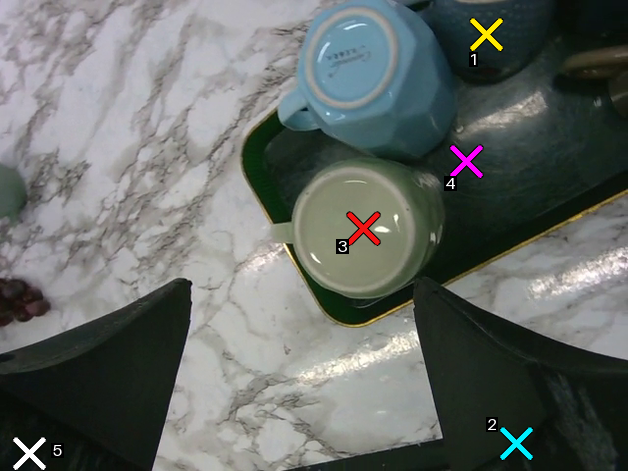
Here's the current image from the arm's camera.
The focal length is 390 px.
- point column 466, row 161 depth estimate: 27 cm.
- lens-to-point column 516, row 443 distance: 7 cm.
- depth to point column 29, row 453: 7 cm.
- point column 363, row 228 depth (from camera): 21 cm.
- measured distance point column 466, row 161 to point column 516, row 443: 23 cm.
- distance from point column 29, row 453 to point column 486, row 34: 24 cm.
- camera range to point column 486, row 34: 20 cm.
